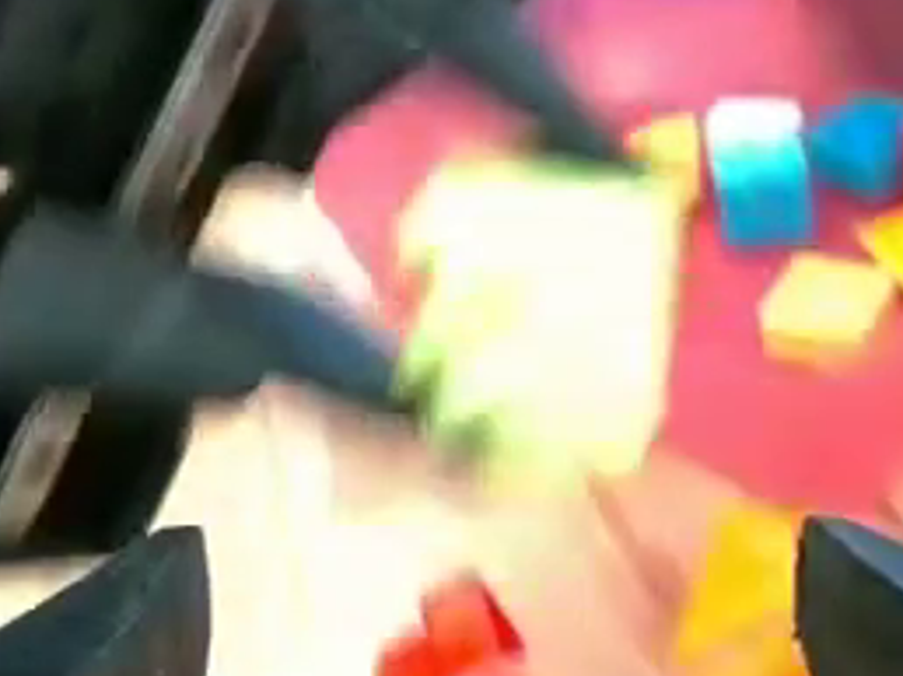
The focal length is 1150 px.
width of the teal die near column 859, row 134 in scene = 1.4 inches
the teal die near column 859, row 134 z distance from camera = 16.6 inches
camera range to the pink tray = 20.7 inches
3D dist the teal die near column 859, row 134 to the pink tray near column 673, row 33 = 5.2 inches
